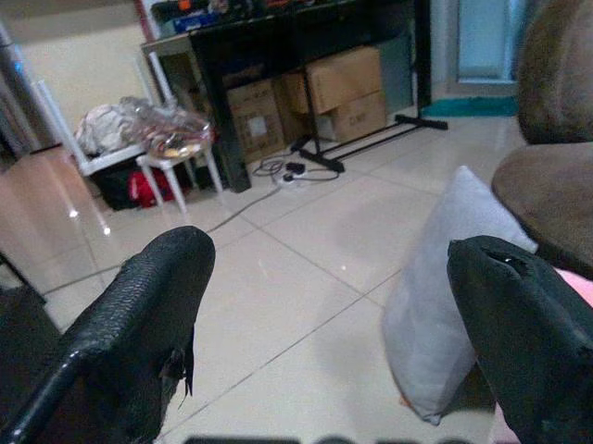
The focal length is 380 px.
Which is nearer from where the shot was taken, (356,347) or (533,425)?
(533,425)

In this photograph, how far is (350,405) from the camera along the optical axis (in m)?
0.758

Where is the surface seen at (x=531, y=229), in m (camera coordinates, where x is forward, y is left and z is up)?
(0.563, -0.340, -0.014)

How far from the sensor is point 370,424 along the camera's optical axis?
72.1cm

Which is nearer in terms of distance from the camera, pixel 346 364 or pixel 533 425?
pixel 533 425

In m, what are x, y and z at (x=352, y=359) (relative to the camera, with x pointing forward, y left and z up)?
(0.847, -0.112, -0.311)

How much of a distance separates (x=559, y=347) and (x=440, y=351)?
62.3cm

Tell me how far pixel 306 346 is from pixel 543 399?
0.882 m

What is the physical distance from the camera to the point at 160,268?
73 mm

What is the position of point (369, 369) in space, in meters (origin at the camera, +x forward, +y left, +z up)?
(0.820, -0.144, -0.323)

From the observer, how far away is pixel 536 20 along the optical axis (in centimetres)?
69.5

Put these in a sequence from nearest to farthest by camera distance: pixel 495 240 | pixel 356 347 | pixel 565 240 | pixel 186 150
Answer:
pixel 495 240, pixel 565 240, pixel 356 347, pixel 186 150

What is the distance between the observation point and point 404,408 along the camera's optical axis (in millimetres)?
732

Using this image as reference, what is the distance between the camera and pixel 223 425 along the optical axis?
2.522ft

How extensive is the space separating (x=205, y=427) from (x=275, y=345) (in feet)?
0.771

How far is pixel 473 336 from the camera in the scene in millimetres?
93

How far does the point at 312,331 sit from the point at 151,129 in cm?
107.9

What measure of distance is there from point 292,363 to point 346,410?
0.559 feet

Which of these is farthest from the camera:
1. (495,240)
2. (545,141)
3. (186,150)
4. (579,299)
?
(186,150)

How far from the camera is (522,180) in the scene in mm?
636

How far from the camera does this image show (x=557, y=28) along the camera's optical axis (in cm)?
66.2

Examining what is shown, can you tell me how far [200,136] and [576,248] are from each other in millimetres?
1372
